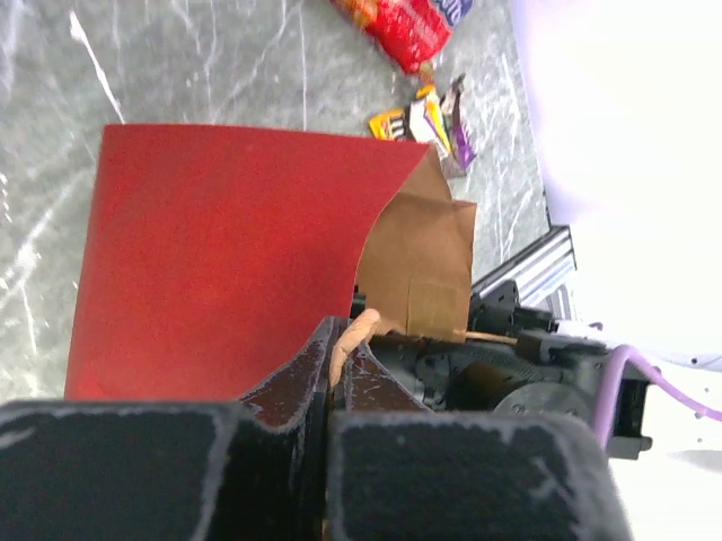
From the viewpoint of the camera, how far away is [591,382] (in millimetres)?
281

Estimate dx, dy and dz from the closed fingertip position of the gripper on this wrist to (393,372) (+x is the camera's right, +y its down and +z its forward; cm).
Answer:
(1.9, 4.3, 12.5)

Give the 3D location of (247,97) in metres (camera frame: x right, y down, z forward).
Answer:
(-0.114, -0.179, 0.447)

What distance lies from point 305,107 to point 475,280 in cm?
36.7

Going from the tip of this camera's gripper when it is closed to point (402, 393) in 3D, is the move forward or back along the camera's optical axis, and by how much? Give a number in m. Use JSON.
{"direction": "back", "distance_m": 0.062}

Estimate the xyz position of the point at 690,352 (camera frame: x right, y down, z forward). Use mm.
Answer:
(573, 136, 755)

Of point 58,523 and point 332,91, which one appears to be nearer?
point 58,523

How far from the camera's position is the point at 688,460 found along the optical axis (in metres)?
0.928

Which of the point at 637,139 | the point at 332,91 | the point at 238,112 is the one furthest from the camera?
the point at 637,139

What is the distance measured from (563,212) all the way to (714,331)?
1.014 ft

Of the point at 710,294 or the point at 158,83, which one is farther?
the point at 710,294

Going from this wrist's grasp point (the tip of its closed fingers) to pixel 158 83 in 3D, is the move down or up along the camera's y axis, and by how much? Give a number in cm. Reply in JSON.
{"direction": "up", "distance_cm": 19.1}

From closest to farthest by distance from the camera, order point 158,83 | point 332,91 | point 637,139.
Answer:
point 158,83 → point 332,91 → point 637,139

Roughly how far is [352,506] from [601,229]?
0.869m

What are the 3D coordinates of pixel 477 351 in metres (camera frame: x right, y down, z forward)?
(0.075, 0.050, 0.282)

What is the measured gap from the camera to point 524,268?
2.467 feet

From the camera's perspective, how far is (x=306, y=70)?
0.483 metres

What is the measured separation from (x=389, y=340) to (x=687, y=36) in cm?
61.2

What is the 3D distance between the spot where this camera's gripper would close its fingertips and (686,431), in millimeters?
266

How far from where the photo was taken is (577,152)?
2.459 ft

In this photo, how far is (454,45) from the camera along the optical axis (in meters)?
0.613

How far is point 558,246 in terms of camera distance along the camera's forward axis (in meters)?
0.811

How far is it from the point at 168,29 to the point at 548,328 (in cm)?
53.4

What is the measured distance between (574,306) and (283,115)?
26.90 inches

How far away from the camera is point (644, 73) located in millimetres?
625

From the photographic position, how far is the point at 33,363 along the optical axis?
1.184ft

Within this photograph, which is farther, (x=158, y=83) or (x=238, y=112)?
(x=238, y=112)
